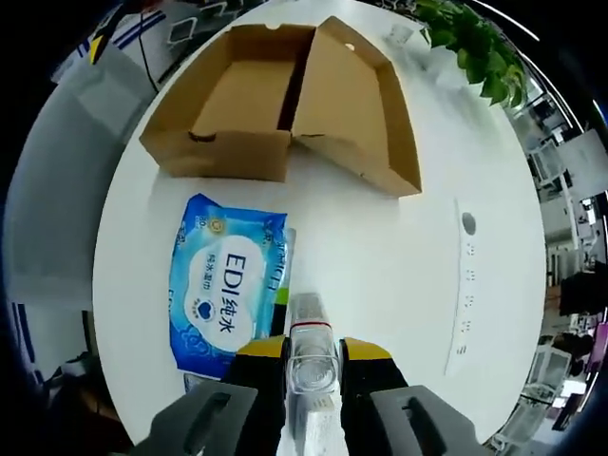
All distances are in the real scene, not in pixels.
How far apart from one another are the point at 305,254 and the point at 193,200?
13.0 cm

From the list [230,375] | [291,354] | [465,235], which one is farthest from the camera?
[465,235]

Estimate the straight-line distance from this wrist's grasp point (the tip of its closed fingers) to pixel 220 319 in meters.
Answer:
0.103

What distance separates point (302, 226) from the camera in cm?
22.2

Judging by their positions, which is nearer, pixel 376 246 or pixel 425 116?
pixel 376 246

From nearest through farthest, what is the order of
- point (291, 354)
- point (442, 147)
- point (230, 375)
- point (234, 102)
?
point (230, 375)
point (291, 354)
point (234, 102)
point (442, 147)

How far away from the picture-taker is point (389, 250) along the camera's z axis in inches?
9.23

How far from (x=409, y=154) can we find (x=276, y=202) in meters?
0.179

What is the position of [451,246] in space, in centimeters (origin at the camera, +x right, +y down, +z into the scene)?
(20.9, 0.4, 25.4)

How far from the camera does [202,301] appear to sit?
0.531 feet

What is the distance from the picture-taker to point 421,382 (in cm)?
21.6

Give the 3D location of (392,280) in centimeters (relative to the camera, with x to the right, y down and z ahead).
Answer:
(9.7, 4.5, 23.0)

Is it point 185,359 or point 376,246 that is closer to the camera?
point 185,359

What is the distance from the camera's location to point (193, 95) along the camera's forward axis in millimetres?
181

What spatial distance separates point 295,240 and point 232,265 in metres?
0.075

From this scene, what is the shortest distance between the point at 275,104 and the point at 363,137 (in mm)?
140

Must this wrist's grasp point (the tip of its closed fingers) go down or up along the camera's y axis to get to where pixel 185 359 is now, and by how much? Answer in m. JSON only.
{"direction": "down", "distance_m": 0.061}

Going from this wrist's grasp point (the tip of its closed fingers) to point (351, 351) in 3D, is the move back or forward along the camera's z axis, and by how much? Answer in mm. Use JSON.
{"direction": "back", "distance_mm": 40}

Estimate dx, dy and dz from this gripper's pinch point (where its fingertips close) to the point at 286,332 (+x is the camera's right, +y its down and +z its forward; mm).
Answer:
(-40, 39, 73)

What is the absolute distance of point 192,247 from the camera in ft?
0.558

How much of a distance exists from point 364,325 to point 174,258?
0.221m

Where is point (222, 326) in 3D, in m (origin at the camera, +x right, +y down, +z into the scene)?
(-0.084, 0.076, 0.162)

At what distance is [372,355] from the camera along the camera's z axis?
8.2 cm

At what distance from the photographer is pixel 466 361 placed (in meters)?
0.234

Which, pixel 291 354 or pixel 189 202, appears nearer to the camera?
pixel 291 354

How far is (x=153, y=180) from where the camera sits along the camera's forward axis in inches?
7.79

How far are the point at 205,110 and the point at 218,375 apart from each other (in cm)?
34.4
